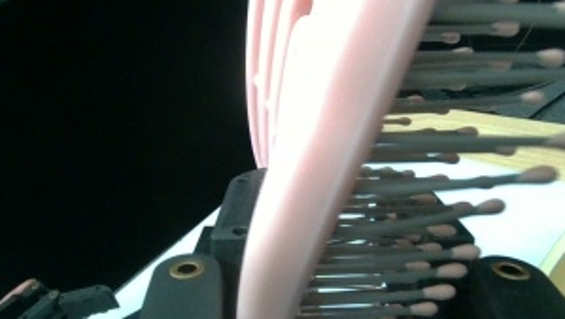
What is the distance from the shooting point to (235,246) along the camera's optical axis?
0.08 m

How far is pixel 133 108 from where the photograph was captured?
0.99 meters

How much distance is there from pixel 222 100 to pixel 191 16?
0.740 ft

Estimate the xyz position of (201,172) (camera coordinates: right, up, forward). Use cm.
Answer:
(-22.5, -3.8, 113.8)

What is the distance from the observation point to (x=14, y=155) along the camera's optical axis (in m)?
0.88

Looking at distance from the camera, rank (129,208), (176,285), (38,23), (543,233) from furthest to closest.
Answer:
(129,208), (38,23), (543,233), (176,285)

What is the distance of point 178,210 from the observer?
112.1 cm

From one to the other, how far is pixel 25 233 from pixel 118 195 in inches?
8.44

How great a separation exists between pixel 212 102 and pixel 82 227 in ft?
1.49

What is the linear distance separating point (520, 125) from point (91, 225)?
3.057 feet

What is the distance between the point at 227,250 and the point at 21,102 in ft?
3.15

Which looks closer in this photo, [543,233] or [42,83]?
[543,233]

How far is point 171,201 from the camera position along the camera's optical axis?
43.37 inches

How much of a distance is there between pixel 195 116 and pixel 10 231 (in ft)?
1.65

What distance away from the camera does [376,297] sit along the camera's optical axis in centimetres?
7.1

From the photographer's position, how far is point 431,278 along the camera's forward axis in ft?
0.24

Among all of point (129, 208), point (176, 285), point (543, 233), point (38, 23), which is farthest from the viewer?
point (129, 208)

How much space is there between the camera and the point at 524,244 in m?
0.31

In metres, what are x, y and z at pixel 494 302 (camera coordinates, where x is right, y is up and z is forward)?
(0.034, -0.023, 0.064)

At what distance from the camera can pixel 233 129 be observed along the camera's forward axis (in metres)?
1.17

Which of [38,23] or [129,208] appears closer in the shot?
[38,23]

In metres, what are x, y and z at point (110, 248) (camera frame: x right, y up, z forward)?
(-0.439, -0.228, 1.036)

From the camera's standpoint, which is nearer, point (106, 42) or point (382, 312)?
point (382, 312)
